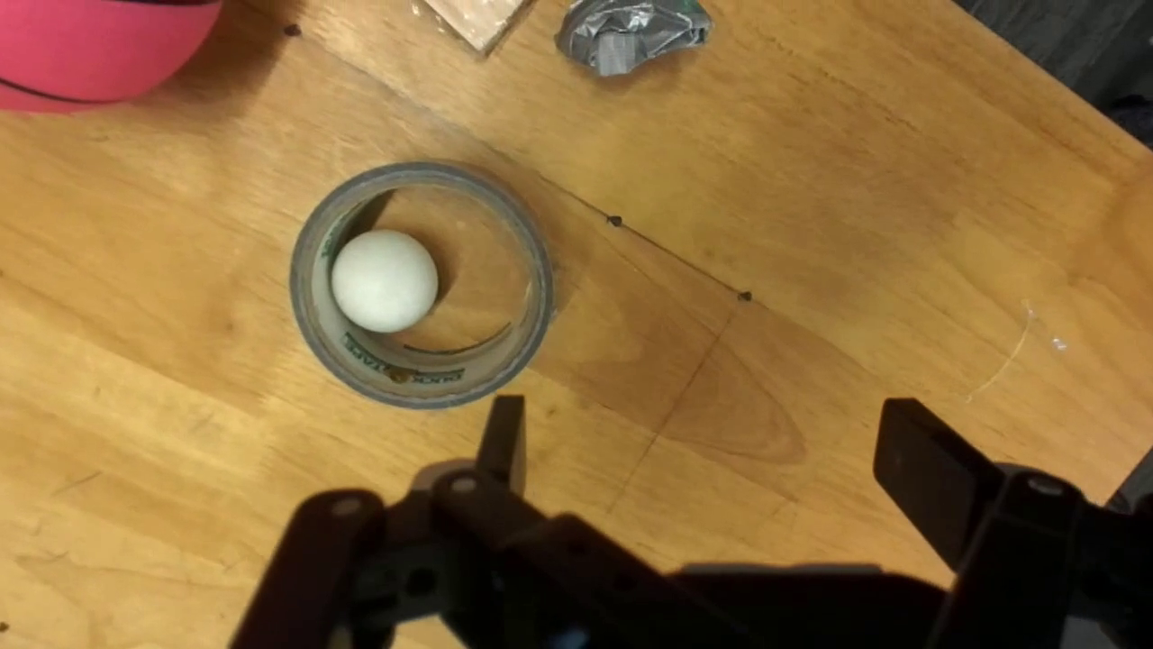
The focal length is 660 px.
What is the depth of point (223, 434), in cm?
29.3
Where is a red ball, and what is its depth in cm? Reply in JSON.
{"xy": [90, 50], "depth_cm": 17.7}
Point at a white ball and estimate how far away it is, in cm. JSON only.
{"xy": [382, 267], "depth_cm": 24.8}
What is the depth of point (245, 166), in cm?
26.4
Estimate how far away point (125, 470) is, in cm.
29.3
